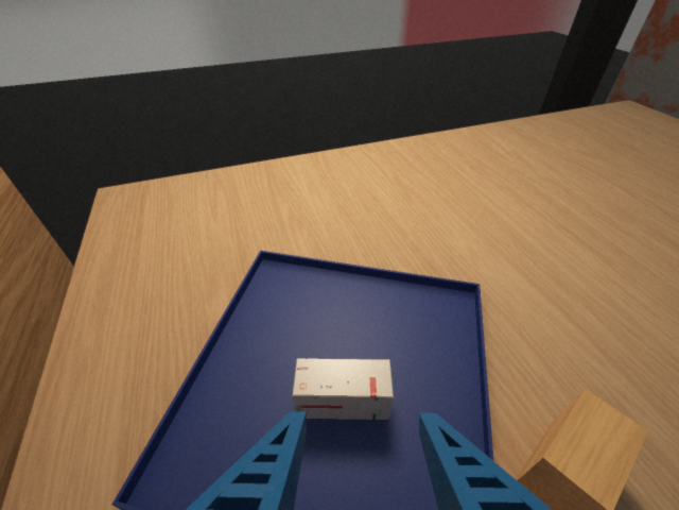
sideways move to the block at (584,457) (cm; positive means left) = -15
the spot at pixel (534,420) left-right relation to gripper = right
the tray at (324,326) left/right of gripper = left
